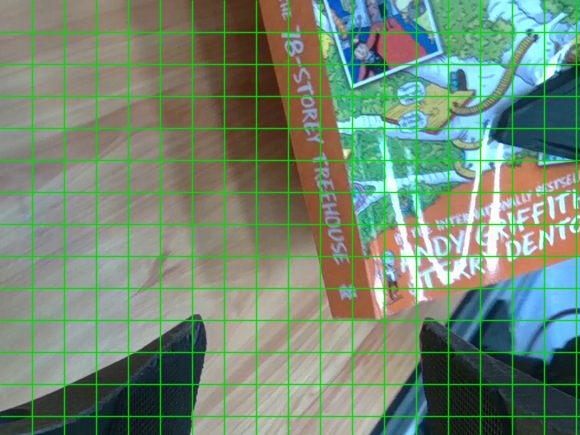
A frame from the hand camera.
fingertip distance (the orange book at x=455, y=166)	0.096 m
